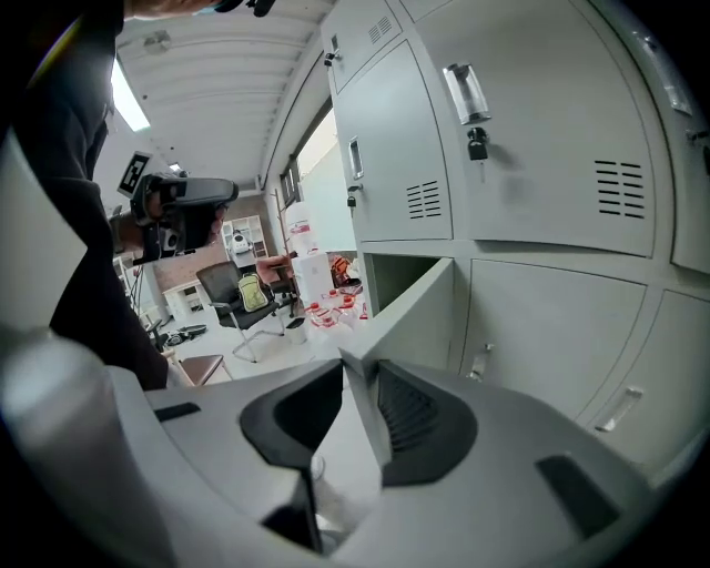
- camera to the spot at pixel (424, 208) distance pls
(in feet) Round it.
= 1
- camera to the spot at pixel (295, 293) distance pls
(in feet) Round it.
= 8
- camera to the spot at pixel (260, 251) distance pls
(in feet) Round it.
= 13
